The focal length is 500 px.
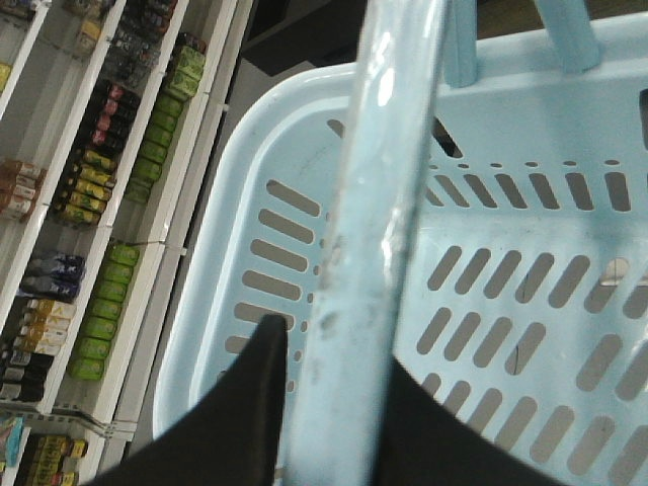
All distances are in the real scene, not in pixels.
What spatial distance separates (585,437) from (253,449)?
24.9 cm

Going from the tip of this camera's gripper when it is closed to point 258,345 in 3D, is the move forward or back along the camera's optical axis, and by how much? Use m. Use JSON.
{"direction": "back", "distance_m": 0.022}

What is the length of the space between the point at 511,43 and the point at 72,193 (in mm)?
2557

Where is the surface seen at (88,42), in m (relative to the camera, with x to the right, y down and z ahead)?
(-1.144, -0.915, 2.562)

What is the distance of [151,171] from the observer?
279.1cm

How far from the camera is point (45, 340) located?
7.322ft

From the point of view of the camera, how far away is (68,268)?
7.750 feet

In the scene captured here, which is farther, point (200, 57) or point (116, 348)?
point (200, 57)

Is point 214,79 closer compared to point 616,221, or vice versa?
point 616,221

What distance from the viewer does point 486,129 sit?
0.746 feet

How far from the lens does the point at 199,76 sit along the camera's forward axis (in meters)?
2.877

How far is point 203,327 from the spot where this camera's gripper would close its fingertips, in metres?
0.145

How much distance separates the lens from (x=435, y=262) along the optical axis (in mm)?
331

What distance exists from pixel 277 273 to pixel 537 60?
0.547 ft

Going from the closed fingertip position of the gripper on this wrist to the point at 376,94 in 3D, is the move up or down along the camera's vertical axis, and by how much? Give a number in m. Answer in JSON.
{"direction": "up", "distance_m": 0.054}

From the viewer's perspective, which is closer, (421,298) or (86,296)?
(421,298)

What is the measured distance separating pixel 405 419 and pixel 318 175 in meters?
0.214

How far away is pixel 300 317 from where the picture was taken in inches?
11.96

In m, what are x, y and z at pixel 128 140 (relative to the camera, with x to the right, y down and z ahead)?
(-0.978, -0.431, 2.647)

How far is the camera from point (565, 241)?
28.7 cm

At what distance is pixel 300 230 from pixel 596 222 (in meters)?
0.164

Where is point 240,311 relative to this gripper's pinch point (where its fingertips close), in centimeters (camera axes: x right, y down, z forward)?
(-3.9, 1.7, 14.4)

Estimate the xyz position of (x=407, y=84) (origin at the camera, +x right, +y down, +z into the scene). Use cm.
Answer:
(1.7, -2.5, 9.0)

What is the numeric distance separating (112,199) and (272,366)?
8.589ft

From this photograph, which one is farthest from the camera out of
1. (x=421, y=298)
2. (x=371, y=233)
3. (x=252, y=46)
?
(x=252, y=46)

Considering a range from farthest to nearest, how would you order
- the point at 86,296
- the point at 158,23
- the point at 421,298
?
the point at 158,23 → the point at 86,296 → the point at 421,298

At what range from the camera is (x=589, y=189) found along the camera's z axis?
0.254 meters
